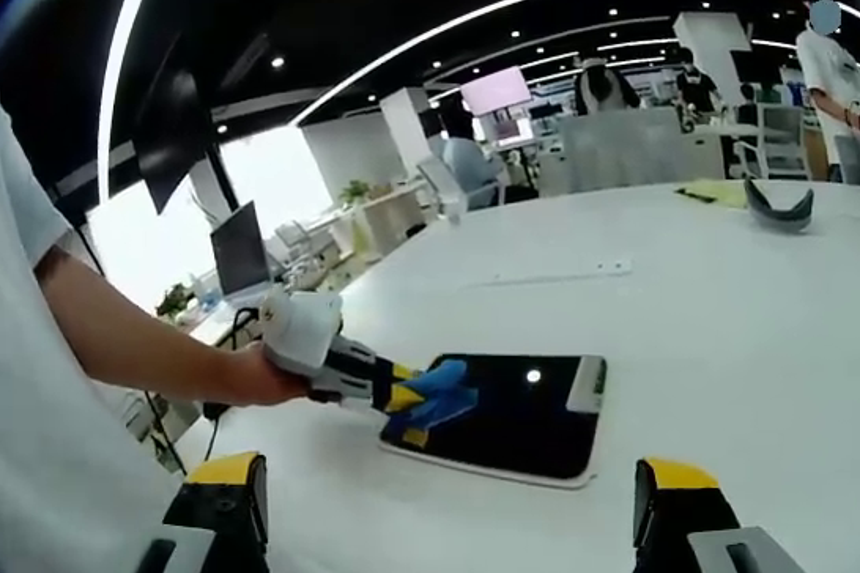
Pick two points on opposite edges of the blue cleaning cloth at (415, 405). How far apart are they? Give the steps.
Real size ≈ 9.3 cm
Edge pixels: (389, 419), (460, 384)
Size in pixels = sqrt((460 - 389)^2 + (419 - 384)^2) = 79 px
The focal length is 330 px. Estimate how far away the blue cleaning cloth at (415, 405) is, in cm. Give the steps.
Distance = focal length * real size / size in pixels = 330 * 9.3 / 79 = 38.8 cm
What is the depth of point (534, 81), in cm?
505.6
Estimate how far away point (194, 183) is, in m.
3.231
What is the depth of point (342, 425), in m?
0.402
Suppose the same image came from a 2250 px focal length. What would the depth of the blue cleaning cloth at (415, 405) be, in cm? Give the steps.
Distance = focal length * real size / size in pixels = 2250 * 9.3 / 79 = 264.9 cm
